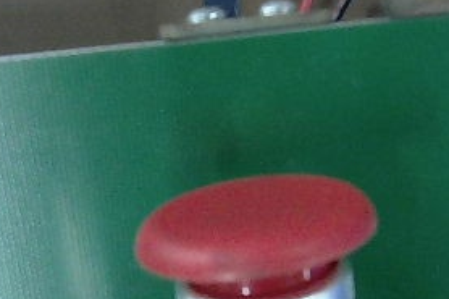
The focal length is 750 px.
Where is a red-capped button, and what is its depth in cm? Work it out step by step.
Pixel: (254, 238)
Edges: (136, 251), (375, 227)
Apparent size = sqrt((375 - 136)**2 + (251 - 227)**2) = 240 px
Actual size ~ 4.2 cm
Depth = focal length * actual size / apparent size = 750 * 4.2 / 240 = 13.1 cm
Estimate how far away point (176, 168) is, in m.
0.155
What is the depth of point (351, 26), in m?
0.148
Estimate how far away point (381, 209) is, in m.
0.158
